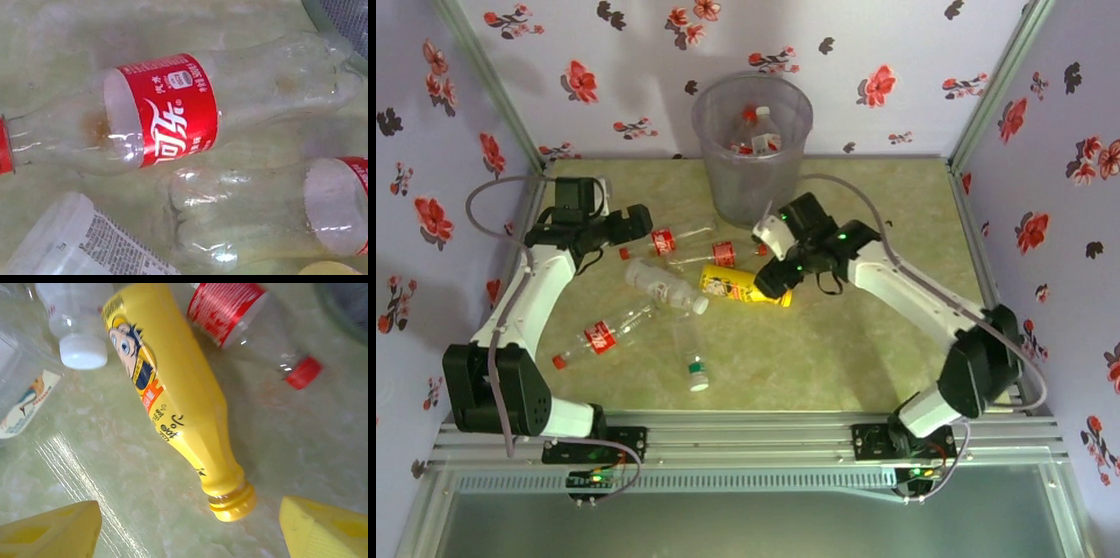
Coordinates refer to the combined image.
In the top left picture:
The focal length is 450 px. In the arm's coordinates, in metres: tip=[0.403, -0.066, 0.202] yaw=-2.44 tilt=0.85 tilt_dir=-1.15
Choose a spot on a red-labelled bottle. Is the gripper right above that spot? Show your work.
Red-labelled bottle: pixel (167, 110)
Spot straight below the gripper: (69, 218)
Error right in the image ~ 0.049 m
Error up in the image ~ 0.056 m
Image right, in the arm's axes = (cos(yaw), sin(yaw)) = (cos(-2.44), sin(-2.44)) = (-0.764, -0.645)
Image up, in the arm's axes = (-sin(yaw), cos(yaw)) = (0.645, -0.764)
Move = error right * image right + error up * image up = 0.049 * (-0.764, -0.645) + 0.056 * (0.645, -0.764) = (-0.001, -0.074) m
Target = tip + move = (0.403, -0.066) + (-0.001, -0.074) = (0.402, -0.140) m
Length of the move = sqrt((-0.001)**2 + (-0.074)**2) = 0.074 m
Lined up (within 0.02 m)? 0.074 >= 0.02, so no
